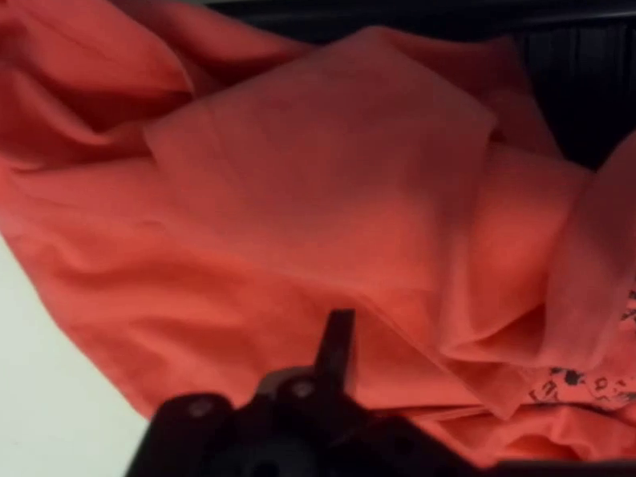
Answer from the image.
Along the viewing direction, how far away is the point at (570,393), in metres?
That's 0.201 m.

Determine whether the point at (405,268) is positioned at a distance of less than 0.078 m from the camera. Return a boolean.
False

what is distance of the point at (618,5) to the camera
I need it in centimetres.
17.1 cm from the camera.

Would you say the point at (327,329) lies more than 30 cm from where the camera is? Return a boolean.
False

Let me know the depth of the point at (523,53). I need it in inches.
Maybe 7.5 in.

